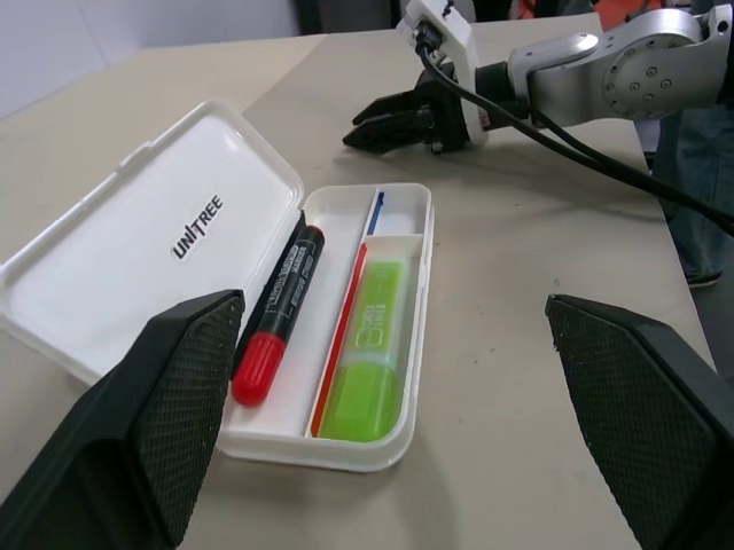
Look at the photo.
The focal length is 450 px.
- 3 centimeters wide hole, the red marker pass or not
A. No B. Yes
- B.
